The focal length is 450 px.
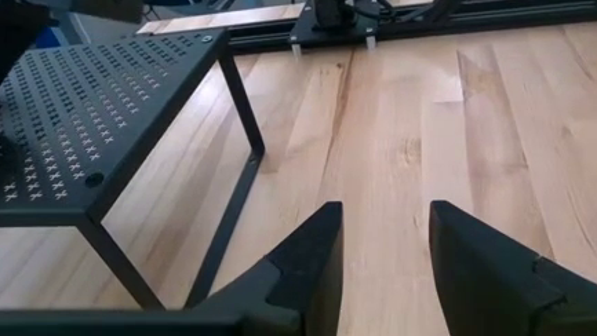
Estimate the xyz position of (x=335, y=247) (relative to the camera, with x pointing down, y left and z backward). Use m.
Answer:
(0.015, -0.007, -0.085)

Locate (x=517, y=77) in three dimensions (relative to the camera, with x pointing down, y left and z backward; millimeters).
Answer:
(-103, -250, -479)

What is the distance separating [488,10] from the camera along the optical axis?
0.594 m

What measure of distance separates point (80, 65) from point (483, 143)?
36.7 centimetres

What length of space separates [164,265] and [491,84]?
1.259 feet

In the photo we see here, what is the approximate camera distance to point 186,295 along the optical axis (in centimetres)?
36.1

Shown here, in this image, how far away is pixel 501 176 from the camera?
0.373 m

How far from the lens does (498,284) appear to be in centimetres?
6.6

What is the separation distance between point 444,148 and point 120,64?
0.296 metres

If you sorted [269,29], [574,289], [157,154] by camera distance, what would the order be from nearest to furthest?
[574,289] < [157,154] < [269,29]

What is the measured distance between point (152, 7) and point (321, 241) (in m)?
2.707

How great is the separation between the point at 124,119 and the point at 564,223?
326 mm

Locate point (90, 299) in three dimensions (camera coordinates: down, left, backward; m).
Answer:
(0.105, 0.166, -0.383)

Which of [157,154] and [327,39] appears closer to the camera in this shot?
[157,154]

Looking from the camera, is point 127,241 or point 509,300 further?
point 127,241

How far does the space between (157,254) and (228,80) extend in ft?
0.548

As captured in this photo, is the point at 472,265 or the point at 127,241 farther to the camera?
the point at 127,241

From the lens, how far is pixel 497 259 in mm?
71

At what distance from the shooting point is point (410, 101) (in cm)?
49.3

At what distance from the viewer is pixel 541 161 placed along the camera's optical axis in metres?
0.376

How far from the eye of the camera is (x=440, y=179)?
0.389 m

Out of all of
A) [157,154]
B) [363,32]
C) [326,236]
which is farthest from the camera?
[363,32]

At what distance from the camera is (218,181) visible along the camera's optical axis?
462 mm
